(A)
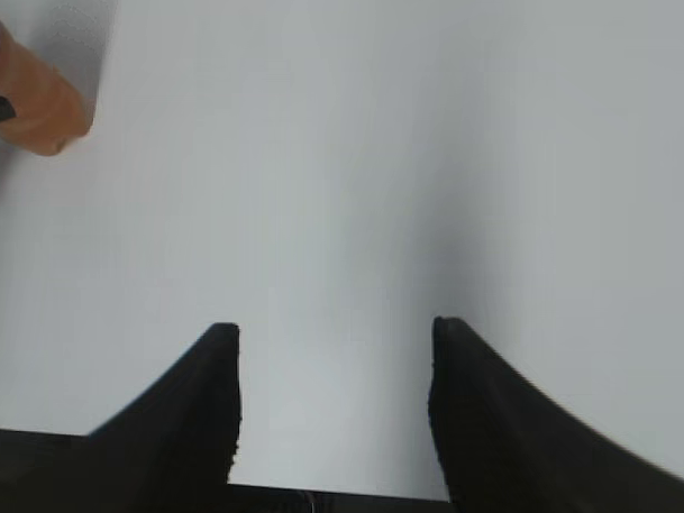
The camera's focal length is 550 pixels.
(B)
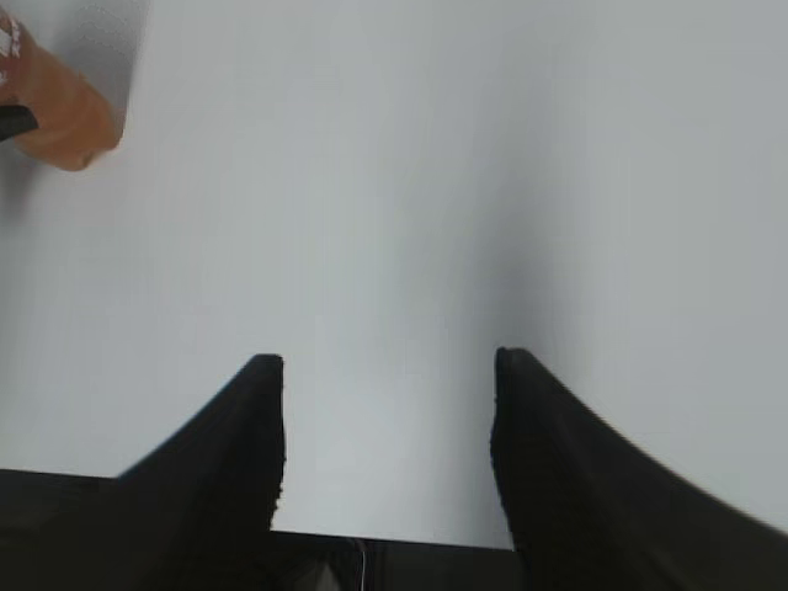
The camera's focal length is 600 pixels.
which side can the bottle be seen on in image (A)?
left
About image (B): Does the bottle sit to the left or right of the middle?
left
